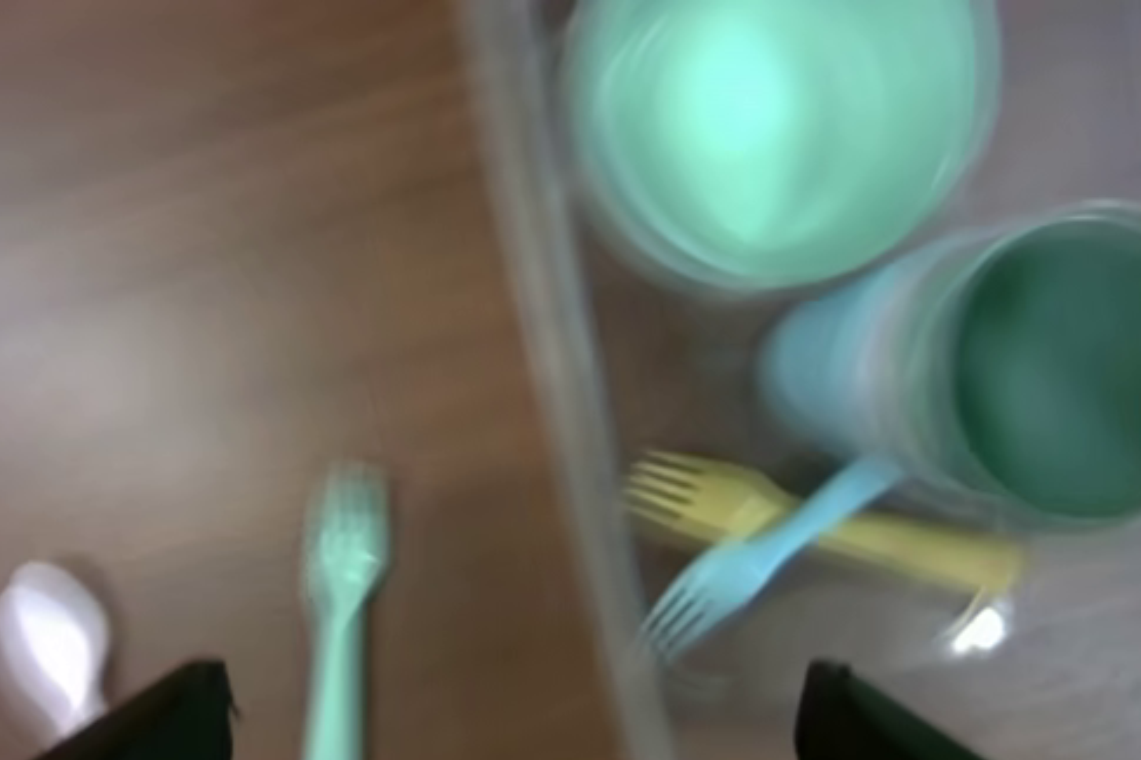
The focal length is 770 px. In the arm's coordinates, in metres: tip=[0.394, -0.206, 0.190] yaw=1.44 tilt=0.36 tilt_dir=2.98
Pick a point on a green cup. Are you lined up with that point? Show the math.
Green cup: pixel (782, 118)
Where the gripper would land: (509, 464)
Error right in the image ~ 0.092 m
Error up in the image ~ 0.124 m
Image right, in the arm's axes = (cos(yaw), sin(yaw)) = (cos(1.44), sin(1.44)) = (0.130, 0.991)
Image up, in the arm's axes = (-sin(yaw), cos(yaw)) = (-0.991, 0.130)
Move = error right * image right + error up * image up = 0.092 * (0.130, 0.991) + 0.124 * (-0.991, 0.130) = (-0.111, 0.107) m
Target = tip + move = (0.394, -0.206) + (-0.111, 0.107) = (0.283, -0.099) m
Length of the move = sqrt((-0.111)**2 + 0.107**2) = 0.154 m
Lined up (within 0.02 m)? 0.154 >= 0.02, so no
